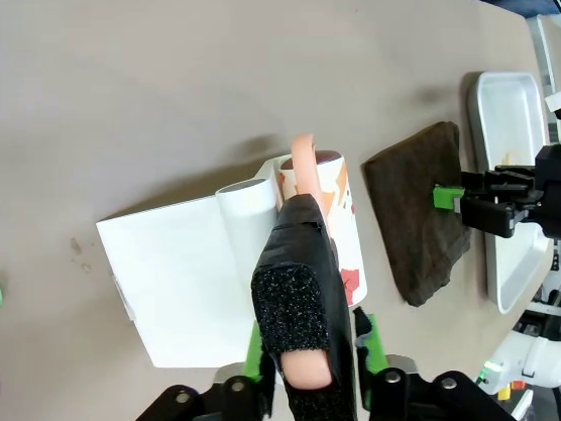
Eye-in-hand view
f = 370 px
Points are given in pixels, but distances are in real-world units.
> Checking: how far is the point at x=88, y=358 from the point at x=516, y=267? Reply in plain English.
About 65.9 cm.
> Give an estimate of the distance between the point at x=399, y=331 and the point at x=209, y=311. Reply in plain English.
Approximately 25.1 cm.
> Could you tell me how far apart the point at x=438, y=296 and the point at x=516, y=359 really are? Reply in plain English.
Looks like 50.9 cm.
